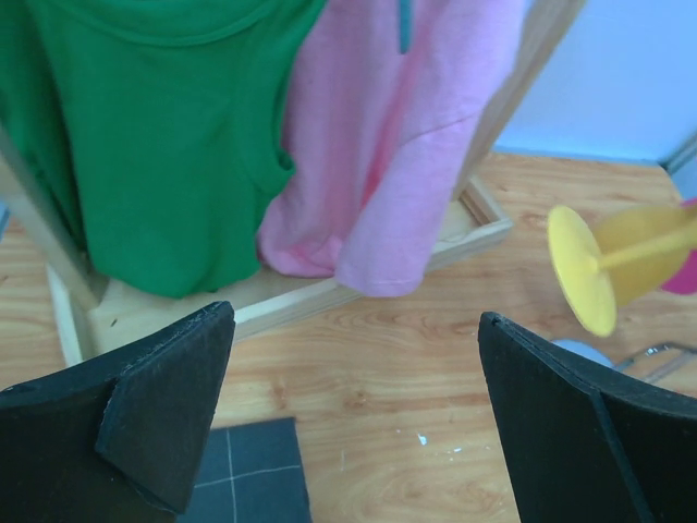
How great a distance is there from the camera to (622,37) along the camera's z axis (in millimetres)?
647

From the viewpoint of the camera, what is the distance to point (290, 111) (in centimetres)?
32.7

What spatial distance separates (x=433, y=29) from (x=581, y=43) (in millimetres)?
549

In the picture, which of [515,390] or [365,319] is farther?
[365,319]

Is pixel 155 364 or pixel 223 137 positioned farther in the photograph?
pixel 223 137

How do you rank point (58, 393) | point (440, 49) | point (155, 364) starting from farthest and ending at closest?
point (440, 49) > point (155, 364) > point (58, 393)

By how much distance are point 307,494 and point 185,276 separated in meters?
0.246

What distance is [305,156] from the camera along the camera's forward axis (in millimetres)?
364

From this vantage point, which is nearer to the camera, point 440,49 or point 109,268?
point 440,49

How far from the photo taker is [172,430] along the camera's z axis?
104mm

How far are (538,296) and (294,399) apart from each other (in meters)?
0.381

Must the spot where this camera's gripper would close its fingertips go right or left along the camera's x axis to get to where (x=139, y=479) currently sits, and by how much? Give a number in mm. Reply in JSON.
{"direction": "left", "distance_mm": 45}

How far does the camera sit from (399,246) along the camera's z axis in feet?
1.136

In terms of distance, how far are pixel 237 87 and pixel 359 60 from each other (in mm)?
82

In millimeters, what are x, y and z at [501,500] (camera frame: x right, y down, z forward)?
(160, 257, 460)

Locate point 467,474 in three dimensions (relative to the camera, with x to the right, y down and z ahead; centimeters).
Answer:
(12.5, 23.2, 46.8)

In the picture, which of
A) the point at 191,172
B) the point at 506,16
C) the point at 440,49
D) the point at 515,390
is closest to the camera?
the point at 515,390

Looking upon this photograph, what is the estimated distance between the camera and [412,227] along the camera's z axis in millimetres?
329

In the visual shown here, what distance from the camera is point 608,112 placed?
773mm

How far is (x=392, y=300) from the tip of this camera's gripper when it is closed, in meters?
0.421

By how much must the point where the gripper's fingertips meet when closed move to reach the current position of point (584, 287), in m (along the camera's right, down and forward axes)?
(0.117, -0.007, 0.065)

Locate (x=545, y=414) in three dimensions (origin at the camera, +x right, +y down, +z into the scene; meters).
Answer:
(0.044, 0.034, 0.098)

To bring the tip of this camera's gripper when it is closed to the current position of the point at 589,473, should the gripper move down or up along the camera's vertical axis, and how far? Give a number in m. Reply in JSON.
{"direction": "down", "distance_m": 0.021}

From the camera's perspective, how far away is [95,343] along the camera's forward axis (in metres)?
0.454

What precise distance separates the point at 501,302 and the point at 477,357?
100mm

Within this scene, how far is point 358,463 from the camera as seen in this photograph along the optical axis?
1.479 feet

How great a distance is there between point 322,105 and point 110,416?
280 millimetres
